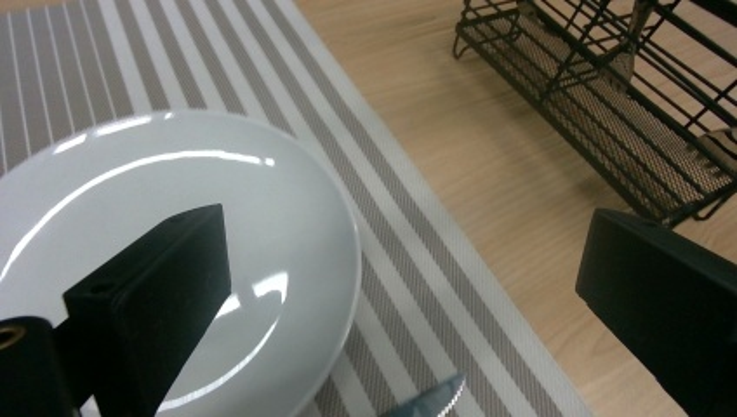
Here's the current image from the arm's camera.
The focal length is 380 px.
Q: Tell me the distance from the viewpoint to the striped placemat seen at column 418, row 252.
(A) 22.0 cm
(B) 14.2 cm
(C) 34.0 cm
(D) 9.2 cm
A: A
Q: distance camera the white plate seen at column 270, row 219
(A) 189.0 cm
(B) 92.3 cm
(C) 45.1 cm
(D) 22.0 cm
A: D
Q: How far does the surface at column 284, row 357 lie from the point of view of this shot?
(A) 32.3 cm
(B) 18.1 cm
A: B
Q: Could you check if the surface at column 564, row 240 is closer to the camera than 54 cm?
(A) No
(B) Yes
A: B
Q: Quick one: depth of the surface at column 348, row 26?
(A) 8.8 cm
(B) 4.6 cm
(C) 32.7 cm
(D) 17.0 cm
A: C
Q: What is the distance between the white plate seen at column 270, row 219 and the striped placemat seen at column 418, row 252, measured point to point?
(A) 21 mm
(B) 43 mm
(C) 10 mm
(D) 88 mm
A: D
